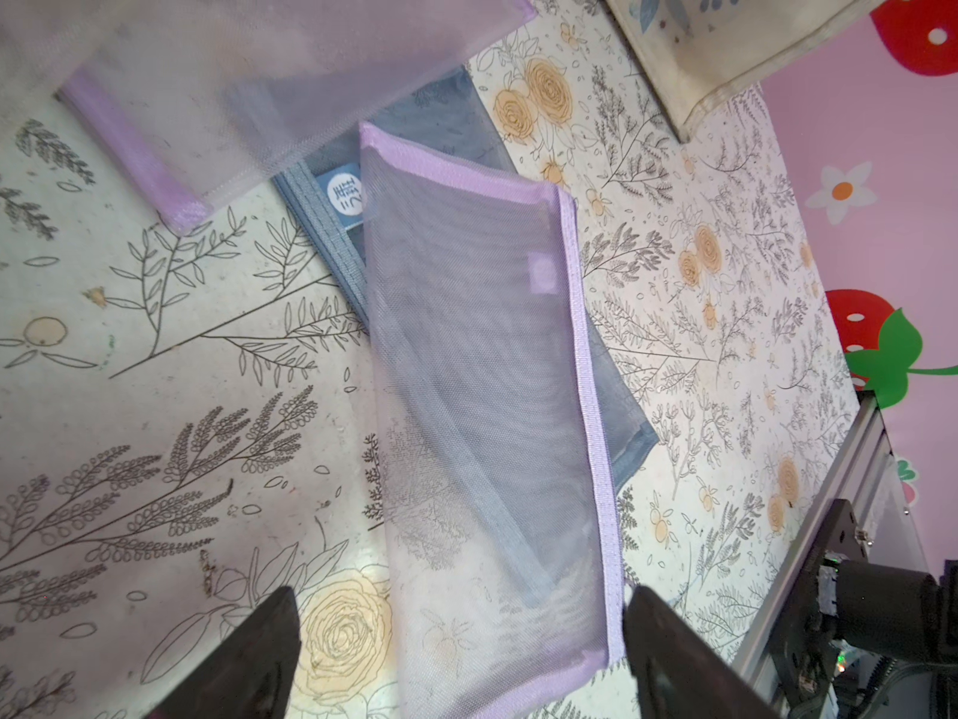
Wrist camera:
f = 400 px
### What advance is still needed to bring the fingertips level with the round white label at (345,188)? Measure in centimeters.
11.5cm

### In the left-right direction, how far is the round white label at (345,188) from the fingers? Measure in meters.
left by 0.050m

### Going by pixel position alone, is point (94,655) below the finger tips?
yes

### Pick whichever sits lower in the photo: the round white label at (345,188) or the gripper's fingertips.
the gripper's fingertips

